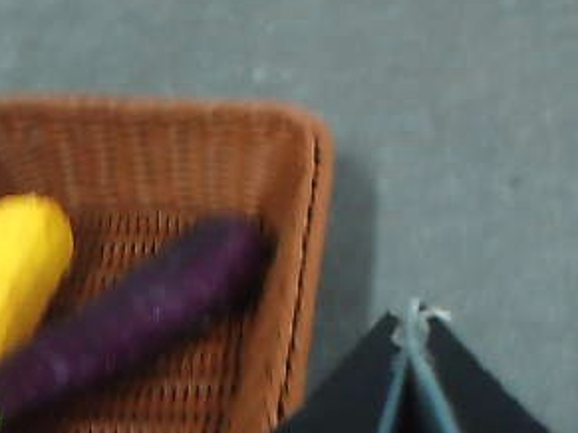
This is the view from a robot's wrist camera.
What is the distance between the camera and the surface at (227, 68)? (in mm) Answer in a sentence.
The depth is 615 millimeters.
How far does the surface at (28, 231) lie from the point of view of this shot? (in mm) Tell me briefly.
Roughly 429 millimeters from the viewpoint.
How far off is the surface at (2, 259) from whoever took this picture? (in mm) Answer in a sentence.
The surface at (2, 259) sits about 417 millimeters away.
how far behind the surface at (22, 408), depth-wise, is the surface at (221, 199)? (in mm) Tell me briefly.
131 millimeters behind.
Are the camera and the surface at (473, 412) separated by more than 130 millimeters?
no
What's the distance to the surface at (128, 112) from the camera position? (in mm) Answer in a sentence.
It's about 473 millimeters away.
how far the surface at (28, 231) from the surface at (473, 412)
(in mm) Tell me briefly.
Straight line: 359 millimeters.
